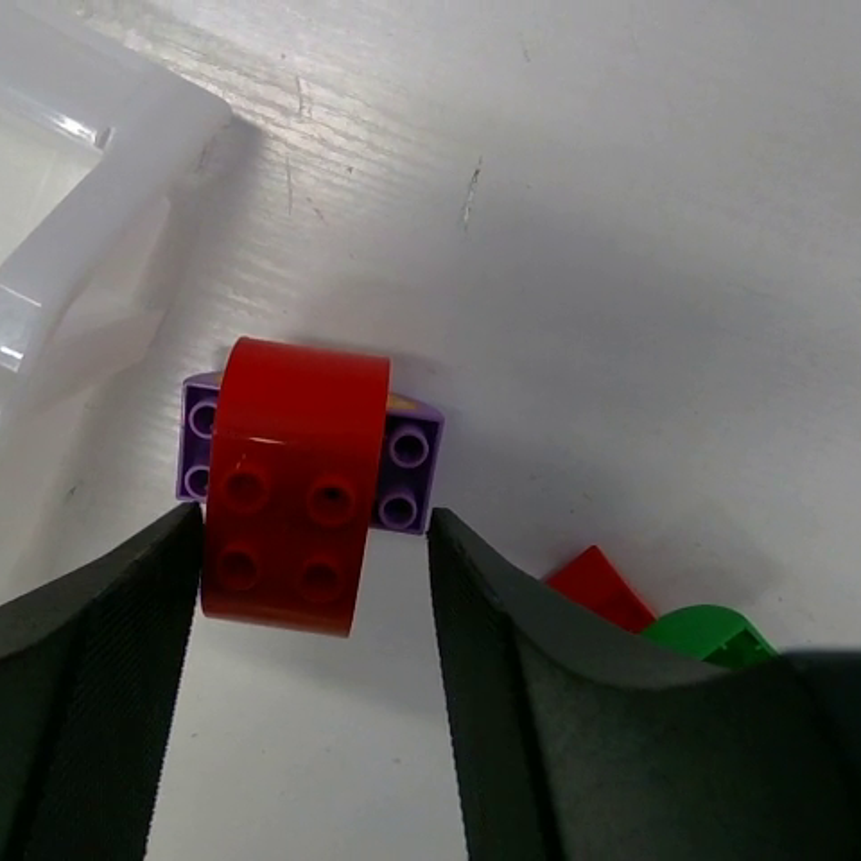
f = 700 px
(1) What does the red lego at <296, 440> measure lengthwise? Tell me briefly.
Solution: Approximately 5.6cm.
(2) Not the length, the width: how wide is the red lego at <296, 440>? Answer in a sentence.
Solution: I'd estimate 3.1cm.
(3) What's the 3D distance the purple lego at <411, 440> to the red lego at <296, 440>? Tell me briefly.
Solution: Roughly 4.6cm.
(4) At what distance from the camera does the purple lego at <411, 440> appear? Answer in a sentence.
Solution: It's roughly 16.9cm from the lens.
